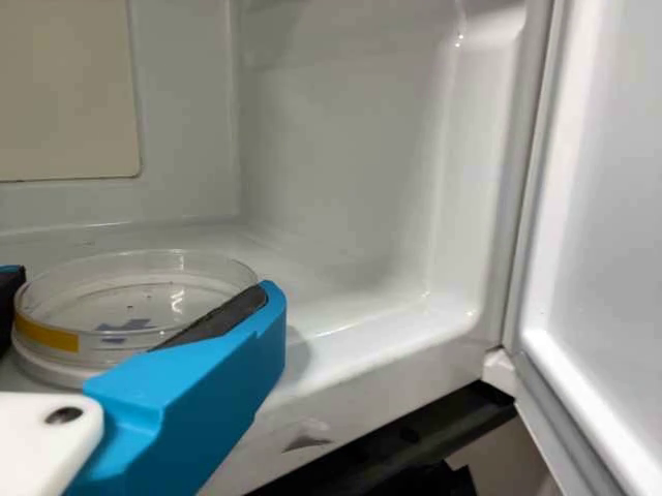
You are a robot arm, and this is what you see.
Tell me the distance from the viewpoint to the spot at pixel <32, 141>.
31.2cm
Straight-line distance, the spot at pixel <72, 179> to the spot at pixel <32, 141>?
3.5cm
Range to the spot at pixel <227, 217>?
40.3cm
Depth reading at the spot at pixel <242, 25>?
36.4cm
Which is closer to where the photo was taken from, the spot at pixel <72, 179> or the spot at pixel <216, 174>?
the spot at pixel <72, 179>
